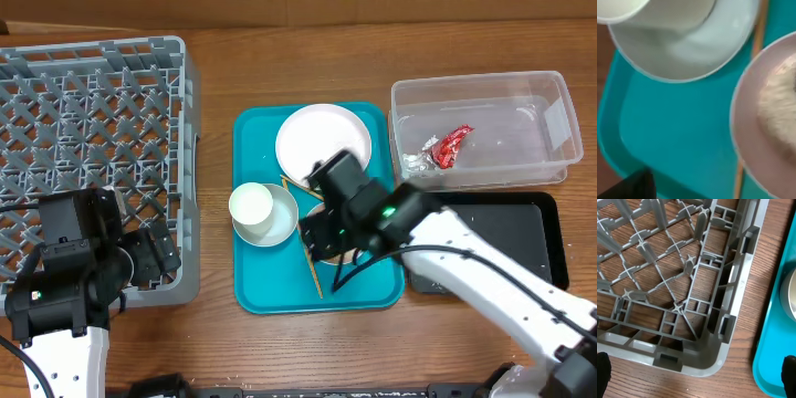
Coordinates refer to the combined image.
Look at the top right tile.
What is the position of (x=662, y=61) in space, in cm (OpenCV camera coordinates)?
(-2.7, -3.1, 21.4)

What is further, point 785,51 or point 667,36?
point 667,36

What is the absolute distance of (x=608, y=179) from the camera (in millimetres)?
296

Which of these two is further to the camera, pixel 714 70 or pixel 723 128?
pixel 723 128

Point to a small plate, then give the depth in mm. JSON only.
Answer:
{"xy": [678, 55], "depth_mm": 222}

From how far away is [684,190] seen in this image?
250 millimetres

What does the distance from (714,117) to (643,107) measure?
74mm

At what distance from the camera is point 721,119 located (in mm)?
229

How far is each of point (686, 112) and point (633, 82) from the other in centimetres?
6.3

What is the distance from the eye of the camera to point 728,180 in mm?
234

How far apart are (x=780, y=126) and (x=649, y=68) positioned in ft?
0.372

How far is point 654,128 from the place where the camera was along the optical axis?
25.9 centimetres

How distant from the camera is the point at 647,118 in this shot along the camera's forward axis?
26.1cm

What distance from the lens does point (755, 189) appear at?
0.734 feet

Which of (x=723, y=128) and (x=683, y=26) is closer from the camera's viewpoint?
(x=683, y=26)

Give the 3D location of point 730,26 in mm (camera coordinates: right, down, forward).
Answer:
(29, -62, 209)

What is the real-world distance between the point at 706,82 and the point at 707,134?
48 millimetres

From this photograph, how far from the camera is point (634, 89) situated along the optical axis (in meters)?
0.262
